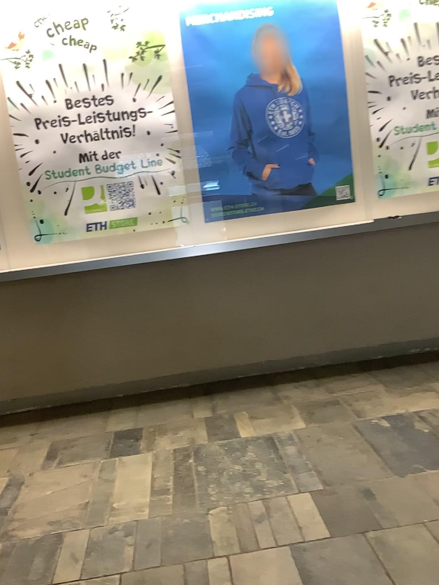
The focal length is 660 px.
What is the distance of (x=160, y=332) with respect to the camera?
364 cm

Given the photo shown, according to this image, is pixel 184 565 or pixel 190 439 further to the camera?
pixel 190 439

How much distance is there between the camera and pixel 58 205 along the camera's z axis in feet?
11.3

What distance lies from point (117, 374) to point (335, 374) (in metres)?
1.20

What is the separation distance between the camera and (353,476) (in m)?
2.29

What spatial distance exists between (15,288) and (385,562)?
2.47m

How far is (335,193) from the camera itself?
357 centimetres

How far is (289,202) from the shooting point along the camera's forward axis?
3559mm

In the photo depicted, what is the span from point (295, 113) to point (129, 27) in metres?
0.96

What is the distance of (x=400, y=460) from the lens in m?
2.36

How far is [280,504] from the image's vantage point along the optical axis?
7.09ft

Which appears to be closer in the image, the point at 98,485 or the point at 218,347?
the point at 98,485

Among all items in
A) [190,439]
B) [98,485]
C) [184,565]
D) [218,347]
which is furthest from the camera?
[218,347]

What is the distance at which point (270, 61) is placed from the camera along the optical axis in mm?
3443

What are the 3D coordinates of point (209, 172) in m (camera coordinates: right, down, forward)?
(-0.05, -0.64, 3.50)

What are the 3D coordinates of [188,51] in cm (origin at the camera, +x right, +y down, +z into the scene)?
(-16, -125, 340)

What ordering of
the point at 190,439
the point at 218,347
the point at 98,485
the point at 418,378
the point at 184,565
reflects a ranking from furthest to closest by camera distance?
the point at 218,347, the point at 418,378, the point at 190,439, the point at 98,485, the point at 184,565

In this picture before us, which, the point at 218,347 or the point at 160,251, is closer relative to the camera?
the point at 160,251

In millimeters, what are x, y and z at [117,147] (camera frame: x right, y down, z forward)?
(-535, -759, 3430)

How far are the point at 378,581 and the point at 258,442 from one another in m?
1.08

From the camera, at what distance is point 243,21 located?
3406 millimetres

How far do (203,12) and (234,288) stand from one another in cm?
145

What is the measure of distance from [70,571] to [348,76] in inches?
108
